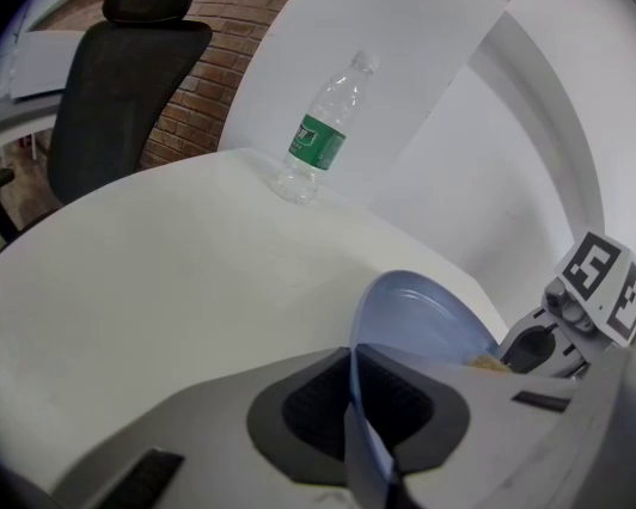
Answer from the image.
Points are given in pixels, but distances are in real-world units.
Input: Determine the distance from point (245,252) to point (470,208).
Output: 644 mm.
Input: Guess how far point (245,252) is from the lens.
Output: 178 mm.
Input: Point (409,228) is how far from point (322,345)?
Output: 486 mm.
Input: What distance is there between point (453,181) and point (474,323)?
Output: 438 mm.
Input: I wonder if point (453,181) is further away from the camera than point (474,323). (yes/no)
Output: Yes.
